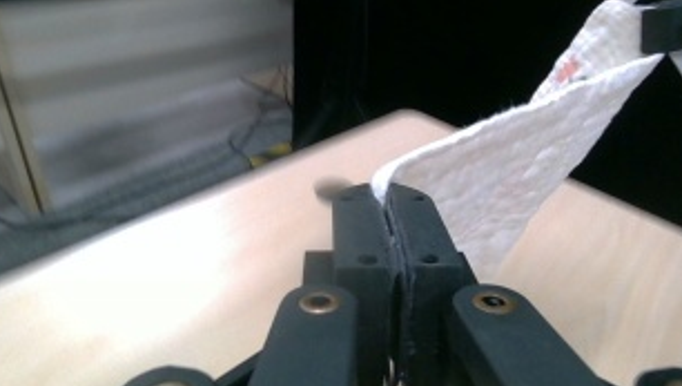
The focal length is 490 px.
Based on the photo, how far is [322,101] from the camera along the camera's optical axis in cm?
157.7

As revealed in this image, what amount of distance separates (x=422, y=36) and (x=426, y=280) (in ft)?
4.151

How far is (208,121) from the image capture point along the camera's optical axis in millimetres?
2038

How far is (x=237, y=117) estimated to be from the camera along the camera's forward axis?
2.092m

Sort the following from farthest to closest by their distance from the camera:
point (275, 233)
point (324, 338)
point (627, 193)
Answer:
point (627, 193) > point (275, 233) > point (324, 338)

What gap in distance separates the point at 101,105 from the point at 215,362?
1369 mm

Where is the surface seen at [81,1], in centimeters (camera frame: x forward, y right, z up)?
(129.9, -70.9, 52.3)

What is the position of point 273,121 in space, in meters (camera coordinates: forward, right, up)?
(2.097, -0.296, 0.309)

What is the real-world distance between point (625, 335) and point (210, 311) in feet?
1.146

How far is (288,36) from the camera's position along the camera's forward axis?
1977mm

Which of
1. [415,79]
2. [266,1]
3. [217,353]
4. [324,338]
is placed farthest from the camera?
[266,1]

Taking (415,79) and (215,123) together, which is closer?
(415,79)

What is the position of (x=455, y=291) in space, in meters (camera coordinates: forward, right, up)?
(0.078, 0.018, -0.016)

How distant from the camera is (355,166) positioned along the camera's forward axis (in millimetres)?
596

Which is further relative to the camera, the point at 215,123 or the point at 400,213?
the point at 215,123

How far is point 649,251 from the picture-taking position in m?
0.514

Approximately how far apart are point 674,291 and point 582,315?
4.49 inches

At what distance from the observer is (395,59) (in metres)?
1.336

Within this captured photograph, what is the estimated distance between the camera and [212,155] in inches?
72.30

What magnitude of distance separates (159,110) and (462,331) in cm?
217.0

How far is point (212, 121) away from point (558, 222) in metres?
1.729

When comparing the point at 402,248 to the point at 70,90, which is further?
the point at 70,90

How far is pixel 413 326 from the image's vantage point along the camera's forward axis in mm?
78
